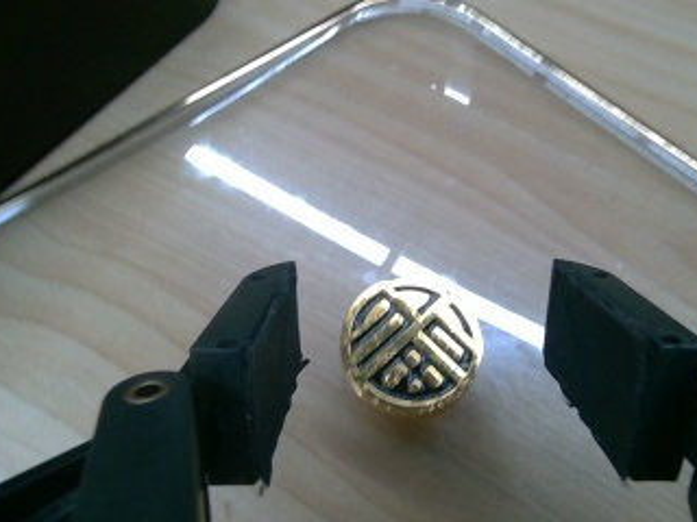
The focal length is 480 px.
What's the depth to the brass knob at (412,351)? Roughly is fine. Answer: 13 cm.
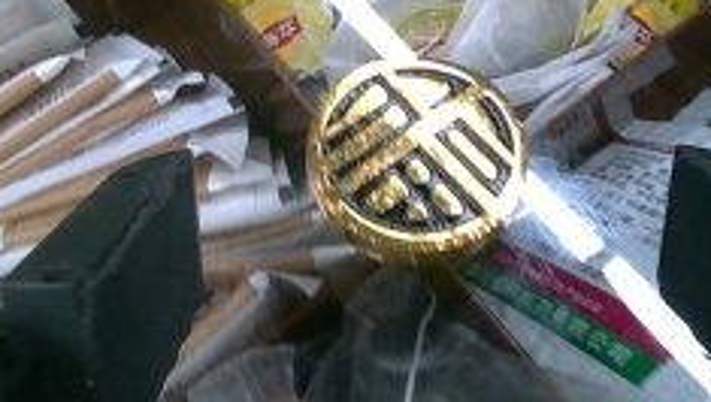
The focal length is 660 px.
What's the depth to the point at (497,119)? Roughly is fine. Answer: 10 cm.
